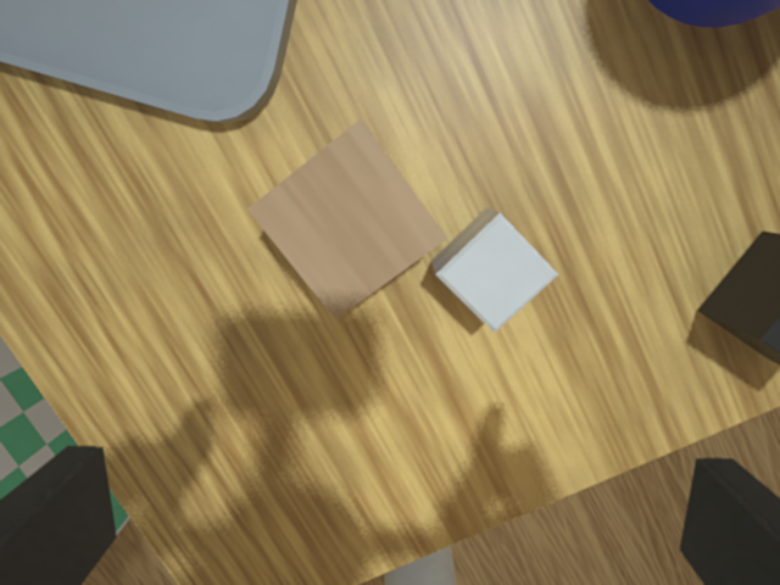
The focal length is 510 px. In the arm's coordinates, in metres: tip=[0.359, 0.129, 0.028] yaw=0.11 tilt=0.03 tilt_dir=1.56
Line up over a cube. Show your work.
Cube: pixel (347, 221)
Where the gripper would land: (397, 317)
Error right in the picture ≈ -0.016 m
Error up in the picture ≈ 0.044 m
Picture right, in the arm's axes = (cos(yaw), sin(yaw)) = (cos(0.11), sin(0.11)) = (0.994, 0.110)
Picture up, in the arm's axes = (-sin(yaw), cos(yaw)) = (-0.110, 0.994)
Move = error right × picture right + error up × picture up = -0.016 × (0.994, 0.110) + 0.044 × (-0.110, 0.994) = (-0.021, 0.042) m
Target = tip + move = (0.359, 0.129) + (-0.021, 0.042) = (0.338, 0.171) m
Distance to move = √((-0.021)² + 0.042²) = 0.047 m
Lined up before the move (within 0.02 m)? 0.047 ≥ 0.02, so no
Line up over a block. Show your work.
Block: pixel (492, 268)
Where the gripper would land: (397, 317)
Error right in the picture ≈ 0.032 m
Error up in the picture ≈ 0.027 m
Picture right, in the arm's axes = (cos(yaw), sin(yaw)) = (cos(0.11), sin(0.11)) = (0.994, 0.110)
Picture up, in the arm's axes = (-sin(yaw), cos(yaw)) = (-0.110, 0.994)
Move = error right × picture right + error up × picture up = 0.032 × (0.994, 0.110) + 0.027 × (-0.110, 0.994) = (0.029, 0.030) m
Target = tip + move = (0.359, 0.129) + (0.029, 0.030) = (0.388, 0.159) m
Distance to move = √(0.029² + 0.030²) = 0.042 m
Lined up before the move (within 0.02 m)? 0.042 ≥ 0.02, so no
